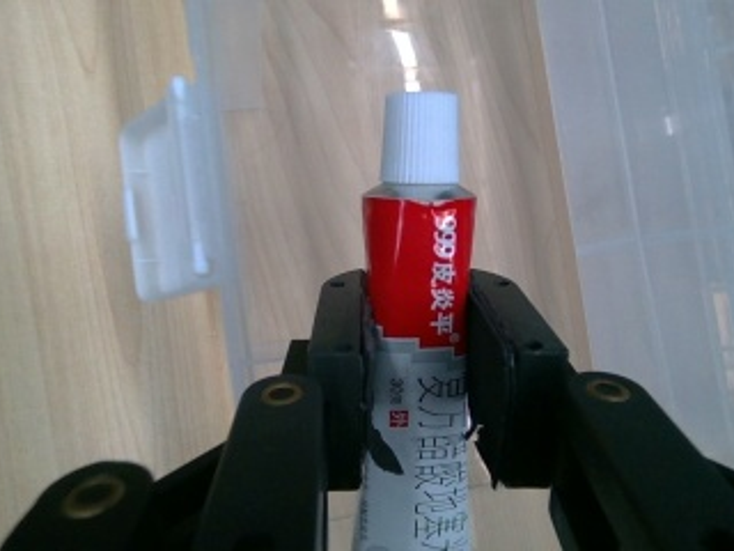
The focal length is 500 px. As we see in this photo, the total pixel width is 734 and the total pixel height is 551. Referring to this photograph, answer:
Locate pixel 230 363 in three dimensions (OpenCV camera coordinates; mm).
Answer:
(-67, 43, 245)

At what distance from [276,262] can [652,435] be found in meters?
0.210

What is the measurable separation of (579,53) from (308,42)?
16.2 centimetres

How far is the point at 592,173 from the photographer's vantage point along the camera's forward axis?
29.2cm

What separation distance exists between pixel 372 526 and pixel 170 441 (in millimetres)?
175

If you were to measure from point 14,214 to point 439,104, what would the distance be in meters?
0.227

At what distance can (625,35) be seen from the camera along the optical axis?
0.304m

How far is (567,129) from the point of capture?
29.1 centimetres

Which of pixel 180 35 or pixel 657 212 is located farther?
pixel 657 212

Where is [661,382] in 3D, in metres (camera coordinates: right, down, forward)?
(0.175, 0.063, 0.292)

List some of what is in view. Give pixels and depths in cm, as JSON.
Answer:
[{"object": "white cap", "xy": [420, 141], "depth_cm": 8.9}]

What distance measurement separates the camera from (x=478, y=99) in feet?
0.923

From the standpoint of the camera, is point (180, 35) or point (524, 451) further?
point (180, 35)

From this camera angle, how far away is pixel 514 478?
3.09 inches

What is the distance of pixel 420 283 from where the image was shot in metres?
0.088

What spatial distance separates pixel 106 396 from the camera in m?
0.233

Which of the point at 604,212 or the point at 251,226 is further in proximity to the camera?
the point at 604,212

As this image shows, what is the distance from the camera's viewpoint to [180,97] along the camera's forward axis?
0.154 metres
